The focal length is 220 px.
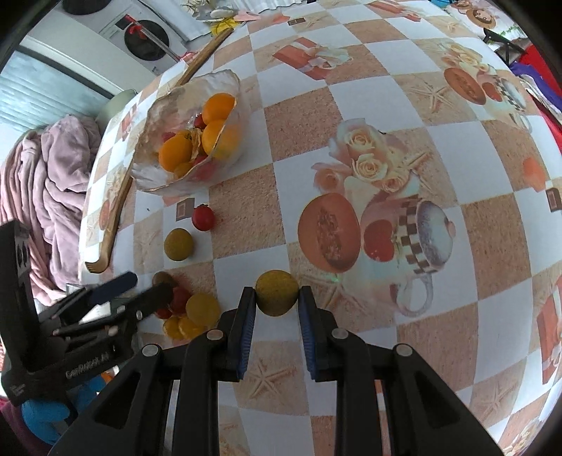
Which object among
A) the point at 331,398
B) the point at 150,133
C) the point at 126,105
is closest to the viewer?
the point at 331,398

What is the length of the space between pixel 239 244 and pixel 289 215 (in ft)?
0.146

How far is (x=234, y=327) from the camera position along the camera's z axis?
0.077 metres

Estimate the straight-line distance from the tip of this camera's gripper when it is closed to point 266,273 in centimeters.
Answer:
2.0

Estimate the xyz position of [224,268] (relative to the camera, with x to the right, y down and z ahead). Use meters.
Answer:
(-0.040, 0.022, 0.166)

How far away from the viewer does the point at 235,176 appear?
176 millimetres

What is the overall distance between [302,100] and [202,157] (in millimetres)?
102

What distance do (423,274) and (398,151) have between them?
8.6 centimetres

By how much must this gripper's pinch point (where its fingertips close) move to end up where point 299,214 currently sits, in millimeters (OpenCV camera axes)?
(16, -54, 19)

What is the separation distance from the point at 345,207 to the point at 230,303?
0.110 m

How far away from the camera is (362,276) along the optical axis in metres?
0.127

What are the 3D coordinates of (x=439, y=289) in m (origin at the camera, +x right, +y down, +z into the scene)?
(0.104, 0.031, 0.105)

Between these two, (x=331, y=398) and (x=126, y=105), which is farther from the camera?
(x=126, y=105)

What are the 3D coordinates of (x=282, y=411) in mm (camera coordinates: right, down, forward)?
(5, 134, 129)

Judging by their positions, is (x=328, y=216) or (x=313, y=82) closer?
(x=328, y=216)

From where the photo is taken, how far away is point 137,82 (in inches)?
32.67

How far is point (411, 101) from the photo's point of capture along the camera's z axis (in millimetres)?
124

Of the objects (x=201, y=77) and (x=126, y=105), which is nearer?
(x=201, y=77)

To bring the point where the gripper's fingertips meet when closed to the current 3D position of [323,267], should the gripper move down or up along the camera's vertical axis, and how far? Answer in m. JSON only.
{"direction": "up", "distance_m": 0.018}

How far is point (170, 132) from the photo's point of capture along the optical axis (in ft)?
0.650

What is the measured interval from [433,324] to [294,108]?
0.198 m

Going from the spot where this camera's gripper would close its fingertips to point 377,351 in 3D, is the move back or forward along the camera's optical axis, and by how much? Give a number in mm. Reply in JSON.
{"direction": "back", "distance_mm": 64}

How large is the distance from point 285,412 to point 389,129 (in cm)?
23.0

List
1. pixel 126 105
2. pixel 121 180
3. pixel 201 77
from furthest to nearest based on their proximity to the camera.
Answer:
1. pixel 126 105
2. pixel 121 180
3. pixel 201 77

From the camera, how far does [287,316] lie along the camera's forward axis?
141mm

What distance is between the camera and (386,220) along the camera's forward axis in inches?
4.93

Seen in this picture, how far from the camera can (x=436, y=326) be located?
101mm
